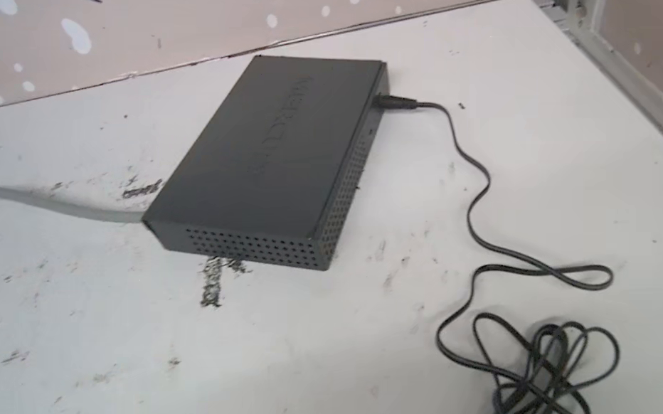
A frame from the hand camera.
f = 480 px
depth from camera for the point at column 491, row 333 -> 0.218 m
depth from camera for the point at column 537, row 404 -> 0.187 m
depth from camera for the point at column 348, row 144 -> 0.291 m
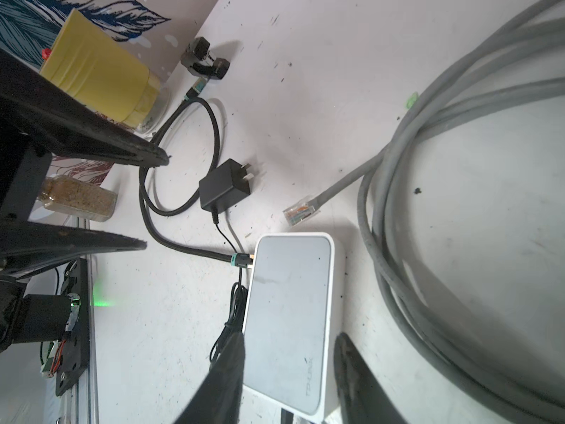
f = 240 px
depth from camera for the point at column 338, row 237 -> 0.180 m
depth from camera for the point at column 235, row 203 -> 0.259 m
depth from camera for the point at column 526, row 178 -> 0.126 m
